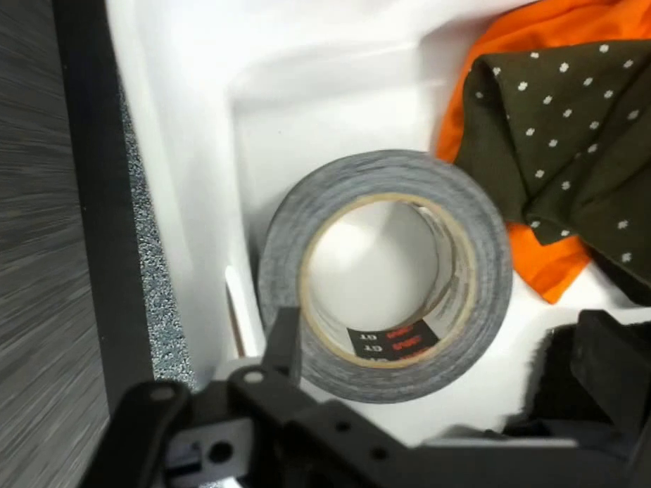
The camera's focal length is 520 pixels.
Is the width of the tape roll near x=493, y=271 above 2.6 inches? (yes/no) yes
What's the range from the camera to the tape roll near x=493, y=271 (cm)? 23.7 centimeters
